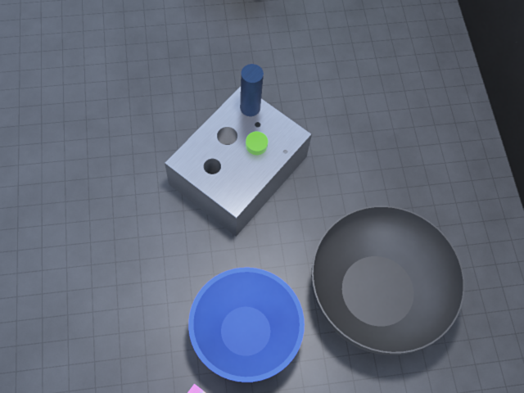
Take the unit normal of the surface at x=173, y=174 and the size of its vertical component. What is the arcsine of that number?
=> ~1°
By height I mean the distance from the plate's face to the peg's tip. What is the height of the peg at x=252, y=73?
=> ~7cm
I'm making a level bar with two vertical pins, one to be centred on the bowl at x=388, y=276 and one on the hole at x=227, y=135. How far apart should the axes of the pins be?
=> ~23cm
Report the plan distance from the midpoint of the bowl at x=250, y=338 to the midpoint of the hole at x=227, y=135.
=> ~20cm
